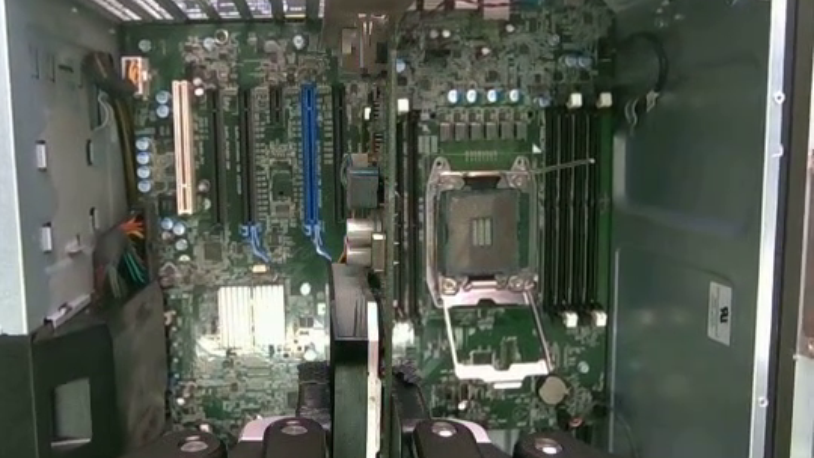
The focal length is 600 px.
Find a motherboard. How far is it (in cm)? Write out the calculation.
Pixel: (266, 139)
Endpoints: (156, 230), (607, 200)
Apparent size = sqrt((607 - 156)^2 + (230 - 200)^2) = 452 px
True size: about 30.6 cm
Distance = focal length * true size / apparent size = 600 * 30.6 / 452 = 40.6 cm
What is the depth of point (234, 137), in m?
0.391
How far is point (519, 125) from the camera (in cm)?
39.5
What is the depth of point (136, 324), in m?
0.323
